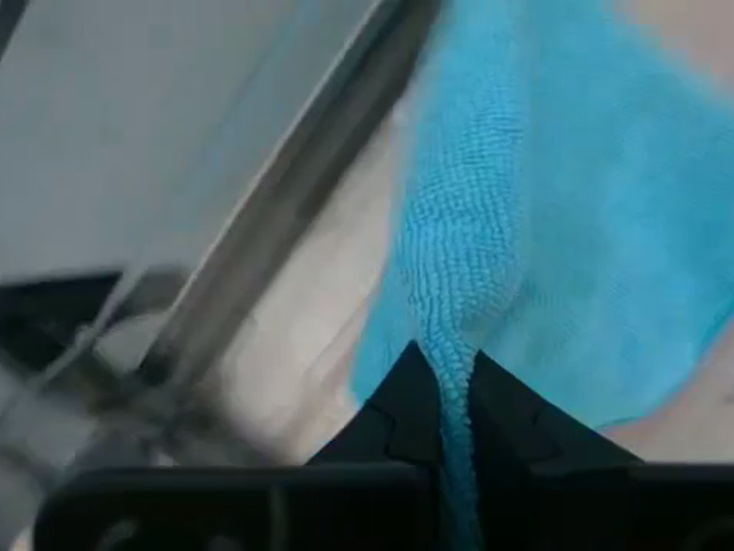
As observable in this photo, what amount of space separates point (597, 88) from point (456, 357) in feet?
0.425

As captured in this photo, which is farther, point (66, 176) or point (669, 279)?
point (66, 176)

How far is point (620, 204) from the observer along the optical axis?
0.557 feet

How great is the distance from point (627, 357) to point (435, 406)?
4.97 inches

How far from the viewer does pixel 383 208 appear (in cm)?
19.7

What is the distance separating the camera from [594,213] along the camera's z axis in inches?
6.71

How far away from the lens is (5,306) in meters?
0.217

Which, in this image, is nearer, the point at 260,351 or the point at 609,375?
the point at 609,375

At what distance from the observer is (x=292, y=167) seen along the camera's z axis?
197 mm

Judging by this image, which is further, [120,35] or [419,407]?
[120,35]

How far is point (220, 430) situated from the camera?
21.4cm

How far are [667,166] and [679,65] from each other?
0.117 feet

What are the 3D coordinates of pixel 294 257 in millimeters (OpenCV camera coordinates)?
(-30, -7, 207)

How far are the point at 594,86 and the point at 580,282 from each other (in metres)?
0.069

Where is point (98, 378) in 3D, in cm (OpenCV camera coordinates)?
(-10.6, 4.1, 20.1)

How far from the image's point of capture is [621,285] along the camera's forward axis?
0.554 feet

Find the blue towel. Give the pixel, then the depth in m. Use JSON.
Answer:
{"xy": [457, 306], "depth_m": 0.100}

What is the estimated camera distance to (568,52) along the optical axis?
6.71 inches
